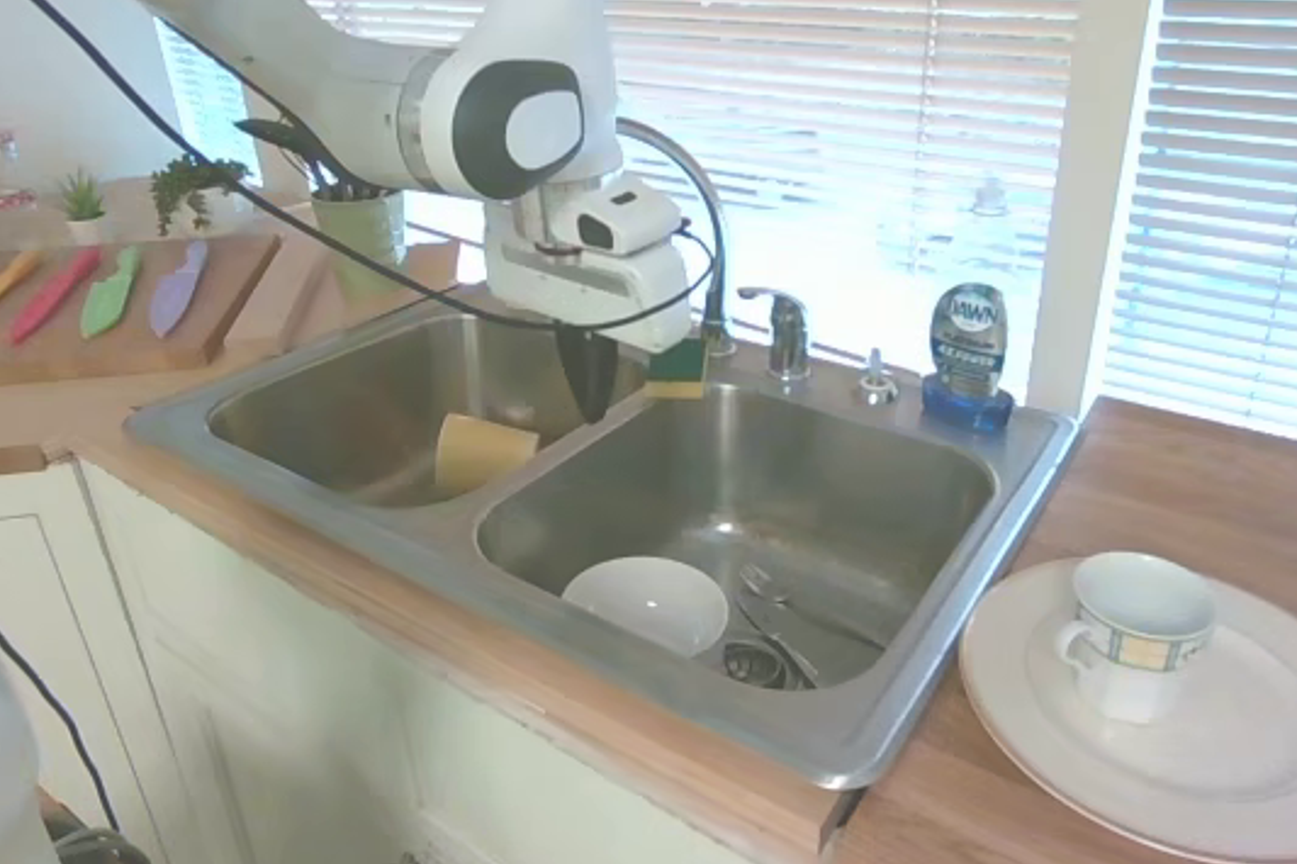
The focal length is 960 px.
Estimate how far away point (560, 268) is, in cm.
74.7
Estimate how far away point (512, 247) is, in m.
0.78
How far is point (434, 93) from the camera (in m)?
0.58
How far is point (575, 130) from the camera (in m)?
0.63
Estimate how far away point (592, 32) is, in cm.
64.7
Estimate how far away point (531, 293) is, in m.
0.78
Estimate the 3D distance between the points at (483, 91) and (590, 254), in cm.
15.5
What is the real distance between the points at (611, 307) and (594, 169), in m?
0.10
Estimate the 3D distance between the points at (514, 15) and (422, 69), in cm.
7.0
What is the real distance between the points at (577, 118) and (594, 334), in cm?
18.8
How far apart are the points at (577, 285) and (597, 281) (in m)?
0.02
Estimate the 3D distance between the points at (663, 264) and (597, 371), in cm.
13.1
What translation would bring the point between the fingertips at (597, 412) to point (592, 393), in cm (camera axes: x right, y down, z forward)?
-0.2, -1.7, -2.7
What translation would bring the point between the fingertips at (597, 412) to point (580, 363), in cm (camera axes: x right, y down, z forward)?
-1.1, -4.1, -3.1
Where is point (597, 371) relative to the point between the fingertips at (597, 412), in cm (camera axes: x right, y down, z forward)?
0.4, -3.6, -4.1
